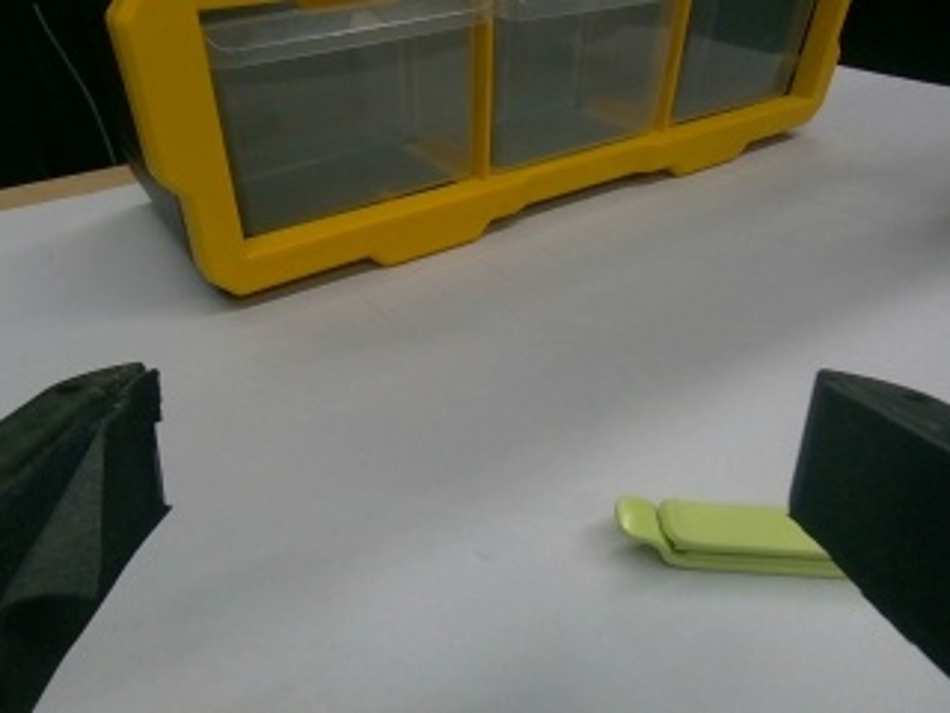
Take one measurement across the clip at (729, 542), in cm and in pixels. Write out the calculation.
Real size ≈ 1.6 cm
Edge pixels: (728, 572), (732, 506)
Size in pixels = √((732 − 728)² + (572 − 506)²) = 66 px
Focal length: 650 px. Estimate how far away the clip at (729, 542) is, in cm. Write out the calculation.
Distance = focal length × real size / size in pixels = 650 × 1.6 / 66 = 15.8 cm
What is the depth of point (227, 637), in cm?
14.8
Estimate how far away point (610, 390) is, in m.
0.22
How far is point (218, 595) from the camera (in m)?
0.16
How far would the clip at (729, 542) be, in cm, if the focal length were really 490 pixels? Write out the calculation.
Distance = focal length × real size / size in pixels = 490 × 1.6 / 66 = 11.9 cm
